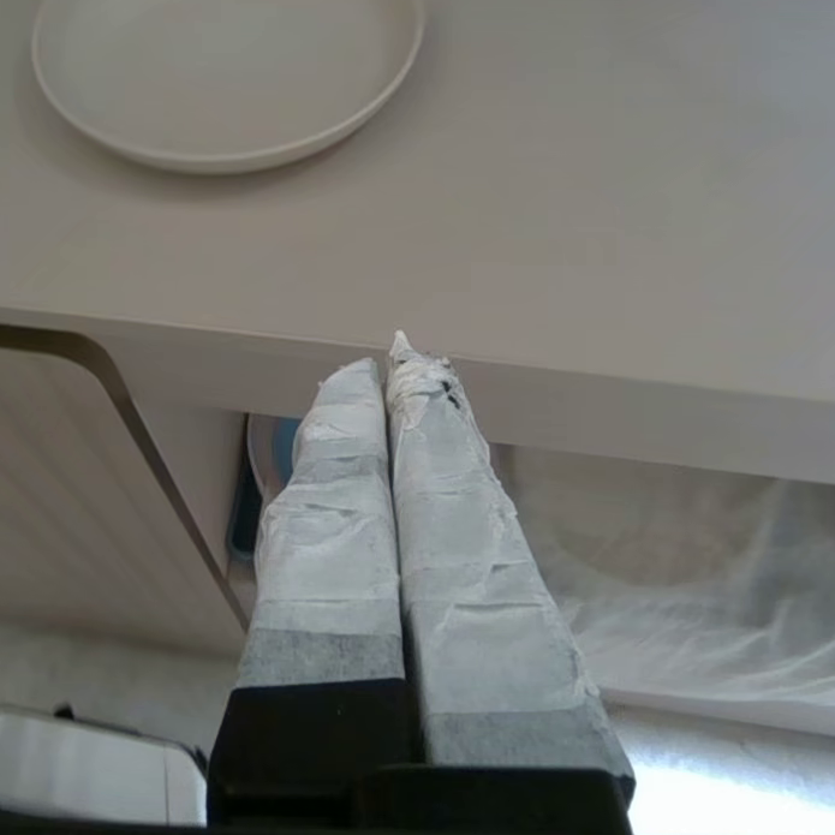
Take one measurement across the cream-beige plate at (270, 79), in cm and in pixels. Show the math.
Real span ≈ 19.1 cm
Opposite edges: (39, 79), (403, 79)
Apparent span = 403 - 39 = 364 px
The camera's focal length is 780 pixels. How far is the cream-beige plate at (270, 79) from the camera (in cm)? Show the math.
Distance = focal length * real span / apparent span = 780 * 19.1 / 364 = 40.9 cm
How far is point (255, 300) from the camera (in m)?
0.345
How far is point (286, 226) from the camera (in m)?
0.365
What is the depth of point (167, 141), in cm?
39.3
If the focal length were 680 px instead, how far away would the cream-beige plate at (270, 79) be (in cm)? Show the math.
Distance = focal length * real span / apparent span = 680 * 19.1 / 364 = 35.7 cm
